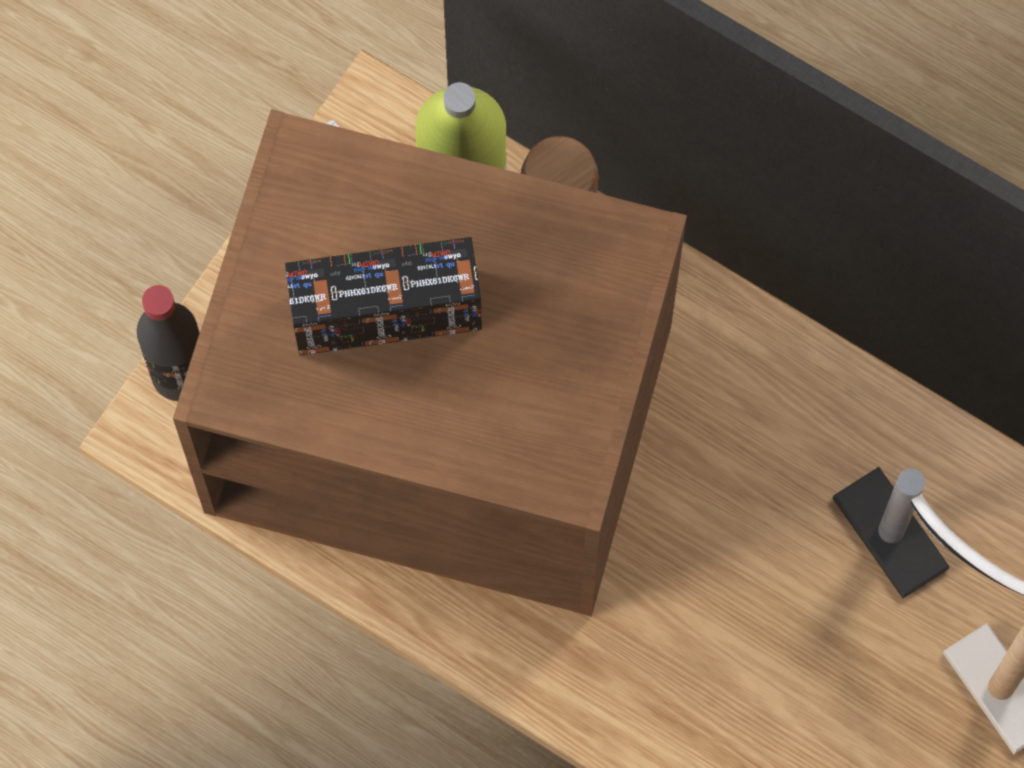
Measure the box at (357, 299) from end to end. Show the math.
True size ≈ 16.8 cm
Endpoints: (291, 309), (478, 283)
Size in pixels = √((478 − 291)² + (309 − 283)²) = 189 px
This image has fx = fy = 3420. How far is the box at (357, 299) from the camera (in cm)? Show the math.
Depth = focal length × true size / size in pixels = 3420 × 16.8 / 189 = 304.0 cm
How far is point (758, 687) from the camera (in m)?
3.38
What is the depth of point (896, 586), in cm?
339.6
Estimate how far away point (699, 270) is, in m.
3.51
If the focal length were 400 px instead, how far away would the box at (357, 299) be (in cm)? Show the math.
Depth = focal length × true size / size in pixels = 400 × 16.8 / 189 = 35.6 cm
